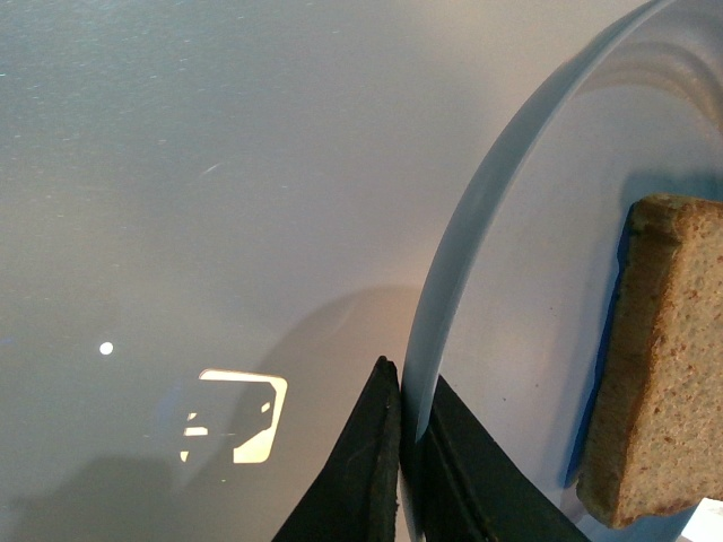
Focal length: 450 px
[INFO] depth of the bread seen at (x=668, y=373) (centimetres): 13.7
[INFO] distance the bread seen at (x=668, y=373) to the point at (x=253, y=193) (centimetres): 19.5
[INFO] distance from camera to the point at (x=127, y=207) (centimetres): 20.8
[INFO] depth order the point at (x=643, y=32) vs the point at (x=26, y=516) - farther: point at (x=26, y=516)
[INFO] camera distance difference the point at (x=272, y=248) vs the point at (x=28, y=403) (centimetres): 5.2
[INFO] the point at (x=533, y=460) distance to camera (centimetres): 14.2
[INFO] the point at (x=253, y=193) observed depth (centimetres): 23.7
